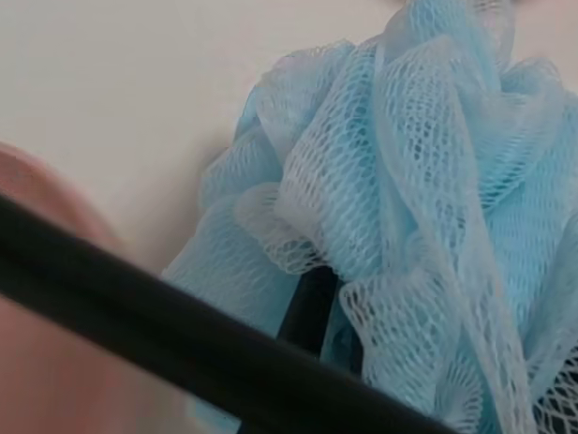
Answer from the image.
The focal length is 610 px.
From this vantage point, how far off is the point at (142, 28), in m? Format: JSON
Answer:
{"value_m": 0.308}
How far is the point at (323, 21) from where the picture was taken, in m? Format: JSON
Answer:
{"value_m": 0.285}
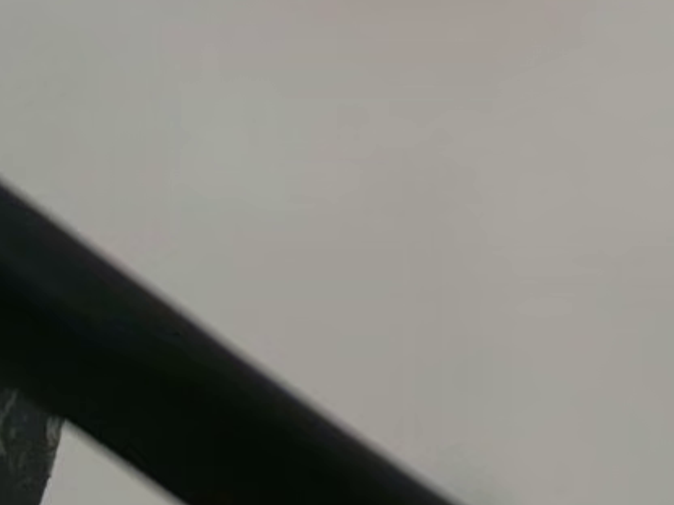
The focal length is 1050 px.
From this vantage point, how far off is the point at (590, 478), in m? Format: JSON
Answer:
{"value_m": 0.206}
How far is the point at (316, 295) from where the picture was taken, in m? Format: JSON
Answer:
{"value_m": 0.247}
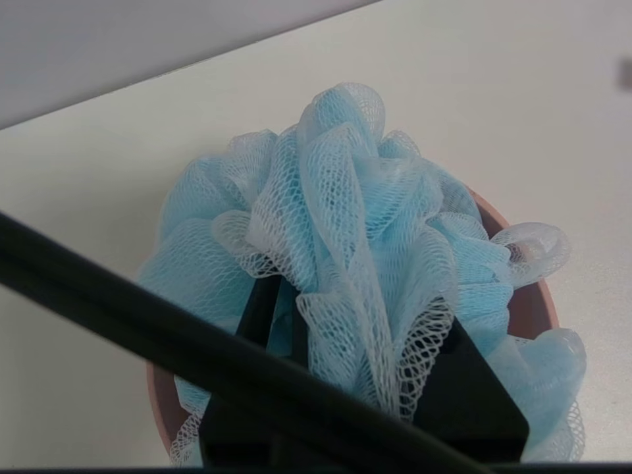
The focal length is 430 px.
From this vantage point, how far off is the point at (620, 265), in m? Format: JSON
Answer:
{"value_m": 0.227}
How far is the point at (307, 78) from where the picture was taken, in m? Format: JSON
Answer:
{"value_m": 0.263}
